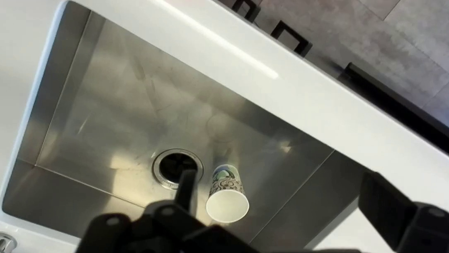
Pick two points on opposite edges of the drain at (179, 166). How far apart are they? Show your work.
True size ≈ 11.2 cm
Opposite edges: (155, 176), (199, 158)
Size in the image = √((199 − 155)² + (176 − 158)²) = 48 px
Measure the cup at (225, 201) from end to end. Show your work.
True size ≈ 12.3 cm
Opposite edges: (215, 170), (232, 222)
Size in the image = √((232 − 215)² + (222 − 170)²) = 55 px
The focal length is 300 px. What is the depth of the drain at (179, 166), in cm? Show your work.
Depth = focal length × true size / size in the image = 300 × 11.2 / 48 = 70.0 cm
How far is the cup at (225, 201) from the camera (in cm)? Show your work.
Depth = focal length × true size / size in the image = 300 × 12.3 / 55 = 67.1 cm
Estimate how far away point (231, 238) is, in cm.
9.2
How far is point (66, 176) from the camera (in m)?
0.695
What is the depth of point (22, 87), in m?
0.426
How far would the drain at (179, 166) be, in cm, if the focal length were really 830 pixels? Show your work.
Depth = focal length × true size / size in the image = 830 × 11.2 / 48 = 193.7 cm
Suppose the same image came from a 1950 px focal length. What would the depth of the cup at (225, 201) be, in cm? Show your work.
Depth = focal length × true size / size in the image = 1950 × 12.3 / 55 = 436.1 cm
